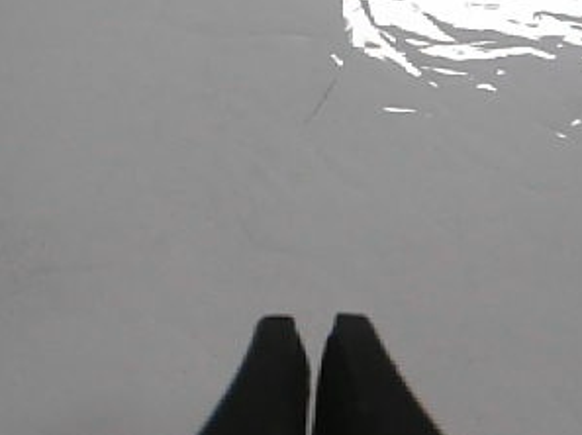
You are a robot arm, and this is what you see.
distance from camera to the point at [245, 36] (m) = 0.290
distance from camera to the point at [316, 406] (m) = 0.102
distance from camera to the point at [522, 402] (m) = 0.259
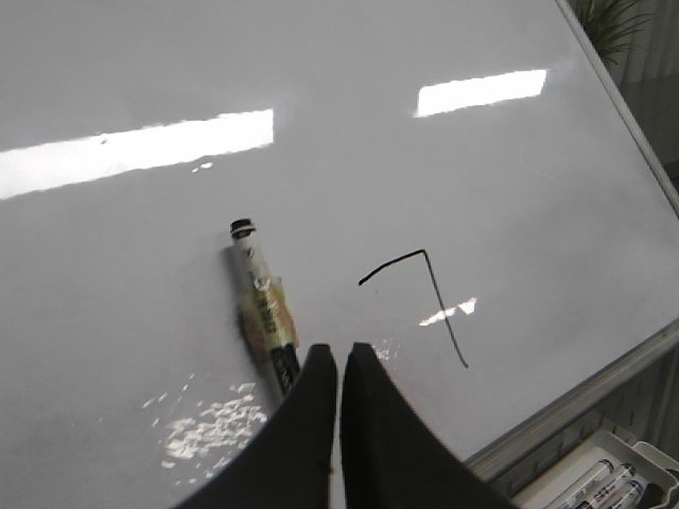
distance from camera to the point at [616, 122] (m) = 0.560
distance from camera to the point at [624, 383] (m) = 0.434
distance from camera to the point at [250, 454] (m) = 0.073
